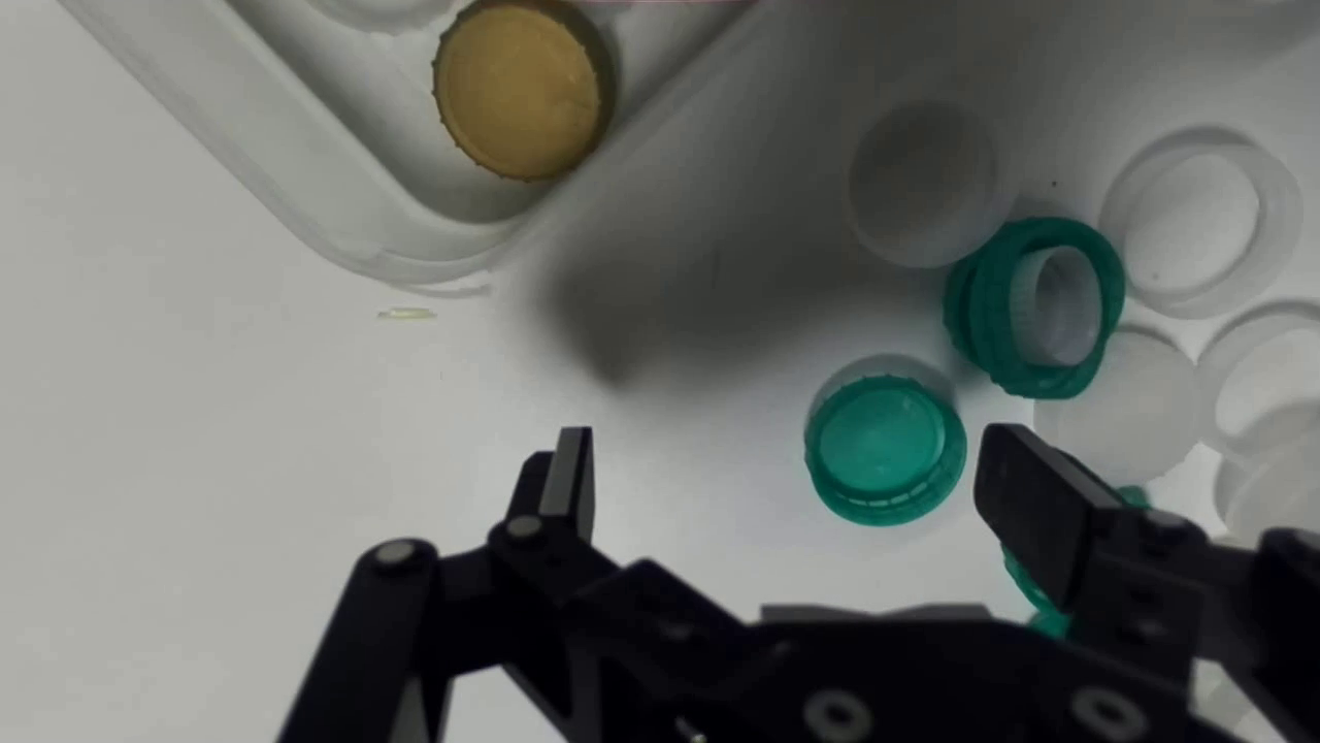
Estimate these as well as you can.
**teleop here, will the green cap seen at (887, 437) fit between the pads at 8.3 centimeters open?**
Yes.

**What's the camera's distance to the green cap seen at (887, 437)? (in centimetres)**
18.8

